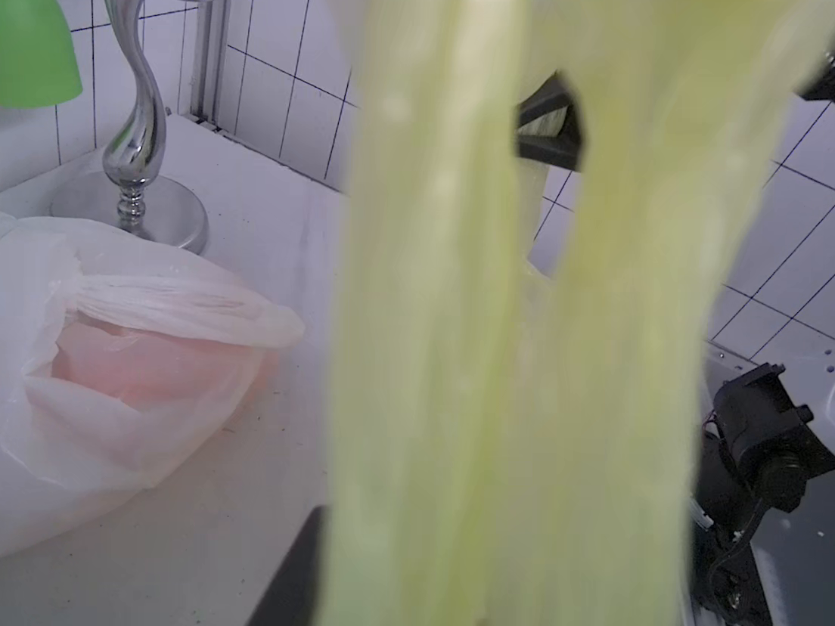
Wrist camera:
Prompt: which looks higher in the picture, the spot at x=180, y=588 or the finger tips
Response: the finger tips

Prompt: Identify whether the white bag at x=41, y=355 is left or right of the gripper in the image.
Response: left

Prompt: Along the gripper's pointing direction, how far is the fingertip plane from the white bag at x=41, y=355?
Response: 16.9 cm

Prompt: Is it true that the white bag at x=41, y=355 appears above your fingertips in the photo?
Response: yes

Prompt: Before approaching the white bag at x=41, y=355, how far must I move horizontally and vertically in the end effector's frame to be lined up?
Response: 21.3 cm to the left, 9.9 cm down

